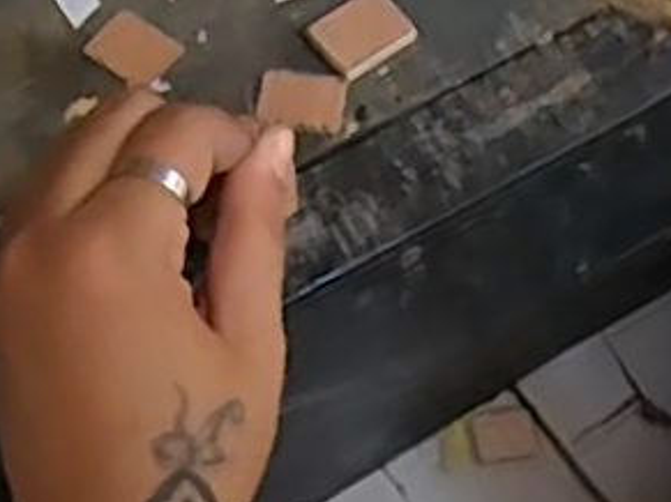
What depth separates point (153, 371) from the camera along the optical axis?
270 mm

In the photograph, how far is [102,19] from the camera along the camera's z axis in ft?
1.24

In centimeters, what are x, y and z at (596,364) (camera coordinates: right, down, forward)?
(10.7, 4.7, 55.0)

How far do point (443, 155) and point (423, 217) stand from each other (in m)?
0.02

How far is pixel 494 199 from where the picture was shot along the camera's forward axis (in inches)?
14.14

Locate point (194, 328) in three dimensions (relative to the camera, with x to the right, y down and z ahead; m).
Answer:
(-0.030, 0.017, 0.278)

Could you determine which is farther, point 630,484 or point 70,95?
point 630,484

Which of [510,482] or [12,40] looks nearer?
[12,40]

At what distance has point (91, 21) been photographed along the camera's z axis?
0.38 meters

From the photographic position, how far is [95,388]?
0.27m

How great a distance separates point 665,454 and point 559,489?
46mm

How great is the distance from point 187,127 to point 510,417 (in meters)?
0.28

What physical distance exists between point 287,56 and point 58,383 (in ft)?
0.45

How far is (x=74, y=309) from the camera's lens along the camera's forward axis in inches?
10.61

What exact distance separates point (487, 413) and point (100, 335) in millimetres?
294

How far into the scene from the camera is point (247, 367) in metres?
0.29

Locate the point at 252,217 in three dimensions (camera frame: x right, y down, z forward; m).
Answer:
(-0.020, -0.008, 0.306)

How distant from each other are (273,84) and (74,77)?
58mm

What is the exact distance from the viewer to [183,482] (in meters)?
0.27

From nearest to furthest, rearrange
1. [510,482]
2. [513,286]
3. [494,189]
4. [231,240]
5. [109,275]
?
[109,275]
[231,240]
[494,189]
[513,286]
[510,482]

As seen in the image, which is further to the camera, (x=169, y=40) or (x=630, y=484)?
(x=630, y=484)

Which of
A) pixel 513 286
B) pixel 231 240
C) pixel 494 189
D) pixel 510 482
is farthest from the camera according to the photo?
pixel 510 482

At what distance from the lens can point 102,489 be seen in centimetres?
27.4
